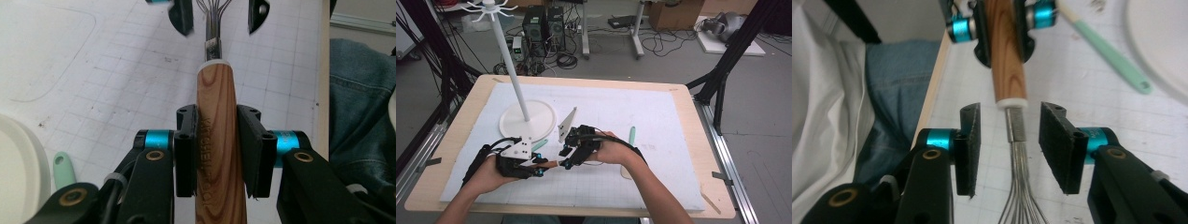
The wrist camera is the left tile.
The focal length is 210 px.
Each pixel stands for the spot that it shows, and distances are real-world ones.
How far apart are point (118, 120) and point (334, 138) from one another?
28.4cm

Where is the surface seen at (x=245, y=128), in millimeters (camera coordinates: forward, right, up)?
(80, 18, -6)

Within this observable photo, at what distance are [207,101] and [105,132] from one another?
14.6 centimetres

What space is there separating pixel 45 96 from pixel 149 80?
0.113 metres

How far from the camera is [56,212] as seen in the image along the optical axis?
0.048 m

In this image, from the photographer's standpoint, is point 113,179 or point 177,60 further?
point 177,60

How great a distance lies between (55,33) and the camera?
265 mm

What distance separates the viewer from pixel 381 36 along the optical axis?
1.133 m

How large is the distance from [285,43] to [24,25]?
1.103ft

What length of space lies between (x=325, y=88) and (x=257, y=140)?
184 millimetres

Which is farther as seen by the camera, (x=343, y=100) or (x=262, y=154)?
(x=343, y=100)

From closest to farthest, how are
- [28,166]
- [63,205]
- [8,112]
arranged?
[63,205] < [28,166] < [8,112]

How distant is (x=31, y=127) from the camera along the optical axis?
0.673ft

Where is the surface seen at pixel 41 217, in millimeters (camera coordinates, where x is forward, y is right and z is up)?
(47, -36, -24)

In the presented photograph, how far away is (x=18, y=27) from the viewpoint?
27.4cm

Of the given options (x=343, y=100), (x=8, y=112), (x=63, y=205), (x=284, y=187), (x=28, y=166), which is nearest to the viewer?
(x=63, y=205)

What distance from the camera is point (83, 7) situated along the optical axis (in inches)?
11.29

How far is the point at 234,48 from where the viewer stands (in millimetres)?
240

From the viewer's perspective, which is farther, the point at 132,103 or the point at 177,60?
the point at 177,60

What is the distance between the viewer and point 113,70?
23.3cm

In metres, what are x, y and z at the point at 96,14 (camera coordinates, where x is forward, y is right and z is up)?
(0.278, -0.137, 0.131)

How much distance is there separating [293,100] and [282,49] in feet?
0.218

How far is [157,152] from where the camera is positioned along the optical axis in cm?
6.8
